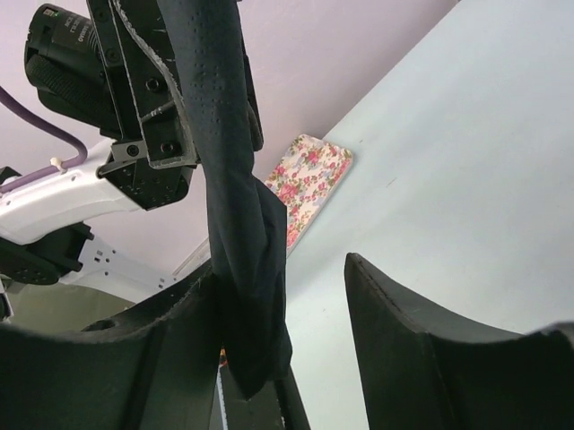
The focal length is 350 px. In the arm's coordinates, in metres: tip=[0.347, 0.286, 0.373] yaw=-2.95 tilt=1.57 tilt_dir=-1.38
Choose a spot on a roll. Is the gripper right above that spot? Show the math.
Roll: at (229, 178)
Spot straight below the gripper: (509, 398)
Offset right in the image ≈ 0.024 m, ignoring height (the point only appears left of the landing spot because of the viewpoint)
Offset up in the image ≈ -0.011 m, ignoring height (the point only appears above the landing spot because of the viewpoint)
Image right, in the arm's axes = (cos(yaw), sin(yaw)) = (cos(-2.95), sin(-2.95)) = (-0.982, -0.190)
Image up, in the arm's axes = (-sin(yaw), cos(yaw)) = (0.190, -0.982)
Move = offset right × image right + offset up × image up = 0.024 × (-0.982, -0.190) + (-0.011) × (0.190, -0.982) = (-0.026, 0.006) m
Target = tip + move = (0.347, 0.286) + (-0.026, 0.006) = (0.321, 0.292) m
Distance to move = √((-0.026)² + 0.006²) = 0.027 m
Lined up (within 0.02 m)? 0.027 ≥ 0.02, so no
